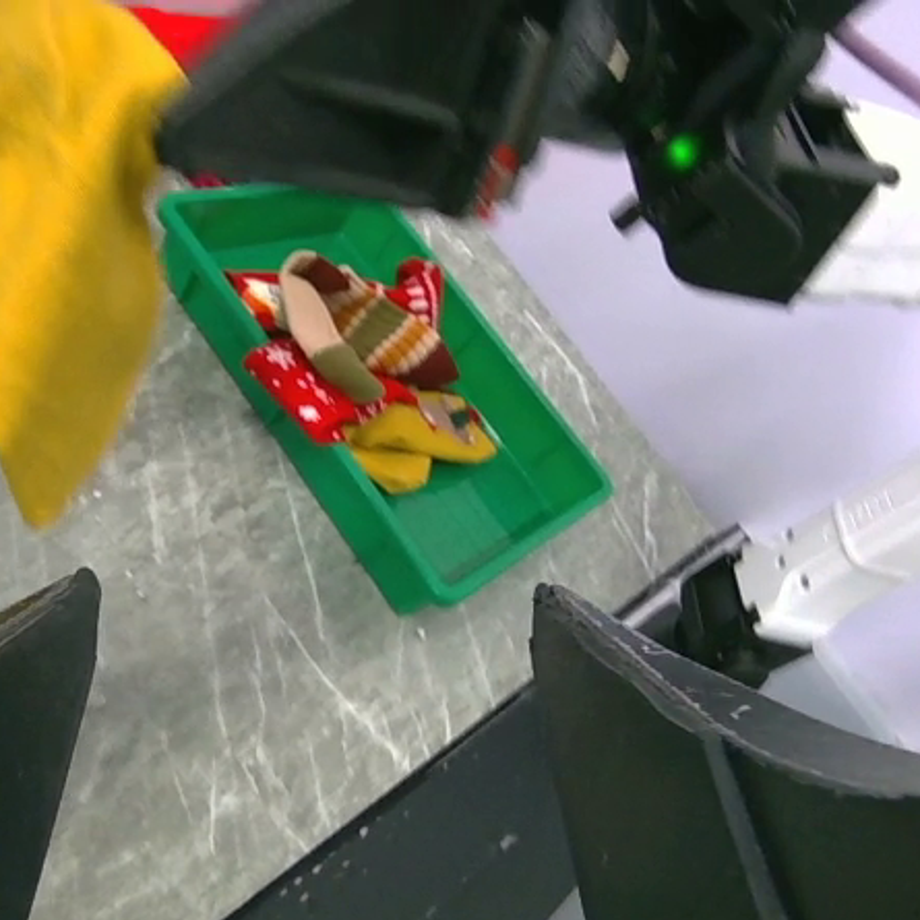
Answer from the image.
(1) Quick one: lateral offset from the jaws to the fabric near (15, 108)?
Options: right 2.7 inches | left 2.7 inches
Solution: left 2.7 inches
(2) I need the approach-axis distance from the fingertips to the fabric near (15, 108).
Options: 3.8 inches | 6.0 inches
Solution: 3.8 inches
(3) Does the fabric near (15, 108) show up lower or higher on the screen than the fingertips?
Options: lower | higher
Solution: higher
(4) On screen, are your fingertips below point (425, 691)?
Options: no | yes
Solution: no
